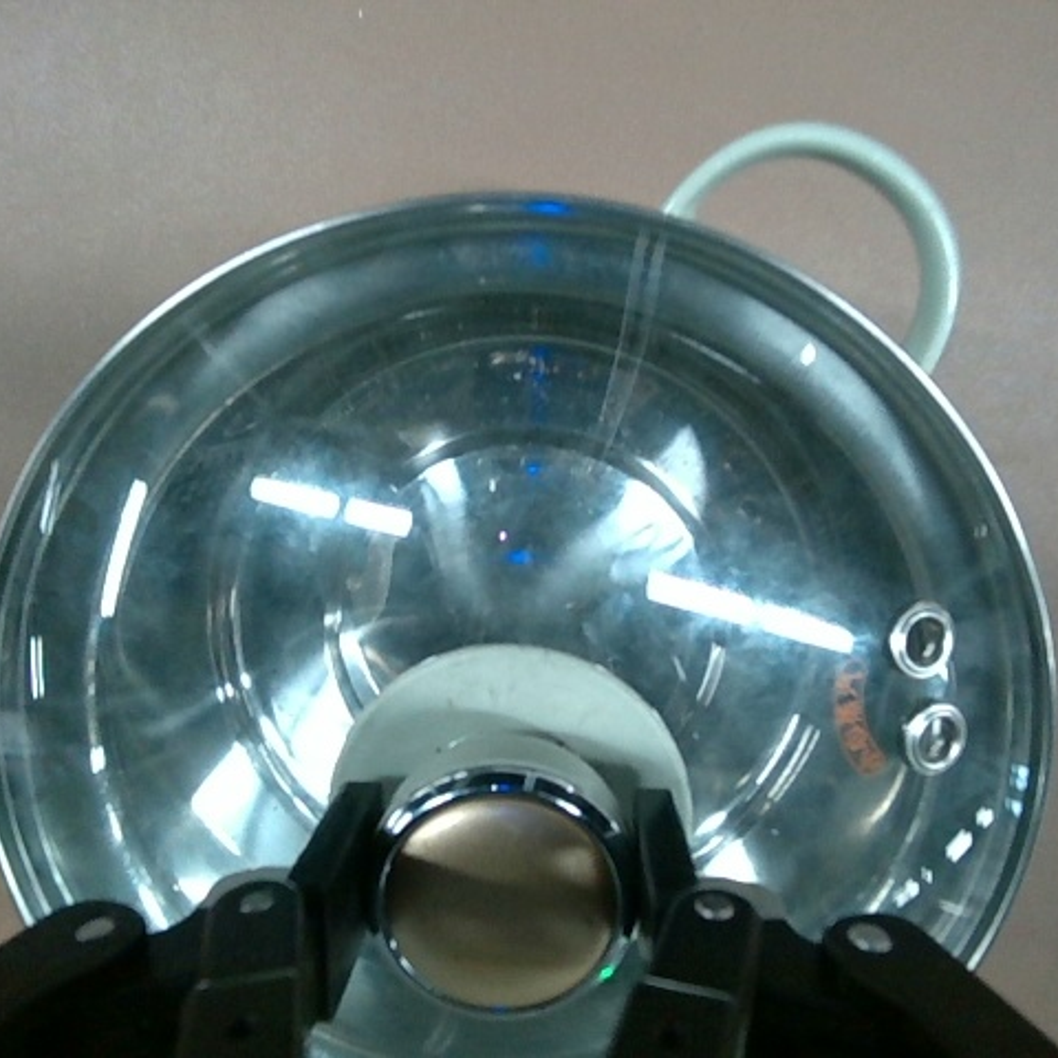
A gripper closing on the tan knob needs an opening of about 3.7cm.
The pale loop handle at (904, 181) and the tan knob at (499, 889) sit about 27.4cm from each other.
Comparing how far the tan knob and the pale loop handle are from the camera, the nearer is the tan knob.
